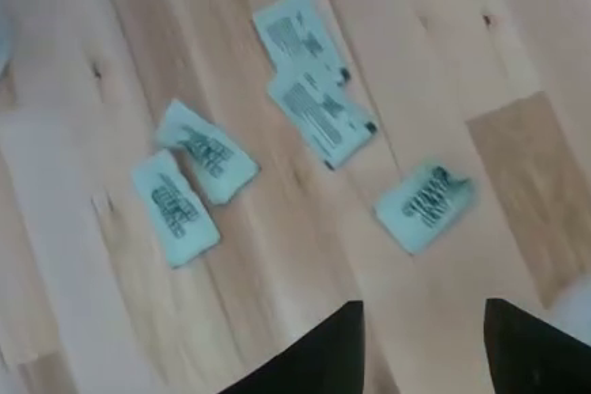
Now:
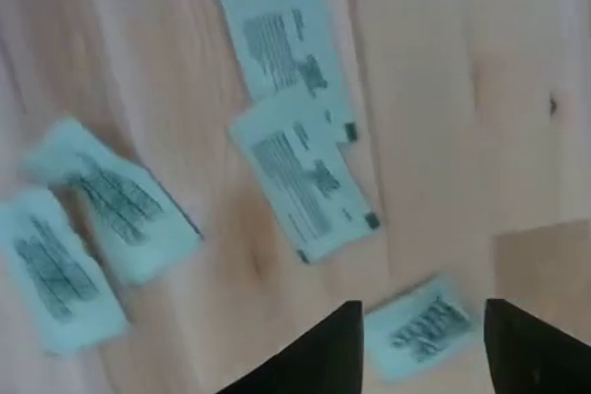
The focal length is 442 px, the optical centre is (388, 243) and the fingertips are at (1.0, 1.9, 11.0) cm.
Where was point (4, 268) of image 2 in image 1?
[146, 212]
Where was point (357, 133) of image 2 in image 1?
[349, 73]
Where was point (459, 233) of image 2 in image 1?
[438, 122]
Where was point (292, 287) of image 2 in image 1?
[325, 189]
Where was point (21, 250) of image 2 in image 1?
[154, 197]
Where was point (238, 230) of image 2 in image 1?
[282, 156]
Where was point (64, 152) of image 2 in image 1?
[174, 126]
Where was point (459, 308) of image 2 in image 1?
[452, 177]
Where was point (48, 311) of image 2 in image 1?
[171, 232]
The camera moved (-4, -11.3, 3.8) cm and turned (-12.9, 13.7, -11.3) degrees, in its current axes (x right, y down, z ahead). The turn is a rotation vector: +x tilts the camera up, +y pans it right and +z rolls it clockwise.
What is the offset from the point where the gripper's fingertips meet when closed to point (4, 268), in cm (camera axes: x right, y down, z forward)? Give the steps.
Match in image 1: (146, 212)
Lens distortion: small
With the camera's turn undone = (146, 212) rotated by (12.9, -13.7, 11.3) degrees = (-12, 20)
Shift in y = 20 - 268 = -248 px
Pixels from centre = 20 - 243 = -223 px
Depth = (focal length × move down - pixels from centre × move ahead) / shift = (442 × (-11.3) - (-223) × 3.8) / (-248) = (-4994.6 - (-847.4)) / (-248) = -4147.2 / (-248) = 16.7 cm
Right of the camera ≈ -14.7 cm
Down from the camera ≈ 1.0 cm
From the fingertips = (right, down, depth) - fingertips = (-14.7, 1.0, 16.7) - (1.0, 1.9, 11.0) = (-15.7, -0.9, 5.7) cm
If I closed now, would that point be between the fingertips? no
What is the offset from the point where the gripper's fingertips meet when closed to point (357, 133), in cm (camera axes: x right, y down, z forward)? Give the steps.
Match in image 1: (349, 73)
Lens distortion: small
With the camera's turn undone = (349, 73) rotated by (12.9, -13.7, 11.3) degrees = (278, -83)
Shift in y = -83 - 133 = -216 px
Pixels from centre = -83 - 243 = -326 px
Depth = (focal length × move down - pixels from centre × move ahead) / shift = (442 × (-11.3) - (-326) × 3.8) / (-216) = (-4994.6 - (-1238.8)) / (-216) = -3755.8 / (-216) = 17.4 cm
Right of the camera = (x - centre x) × depth / focal length = (357 - 388) × 17.4 / 442 = -1.2 cm
Down from the camera = (y - centre y) × depth / focal length = (133 - 243) × 17.4 / 442 = -4.3 cm
From the fingertips = (right, down, depth) - fingertips = (-1.2, -4.3, 17.4) - (1.0, 1.9, 11.0) = (-2.2, -6.2, 6.4) cm
If I closed now, would that point be between the fingertips? no
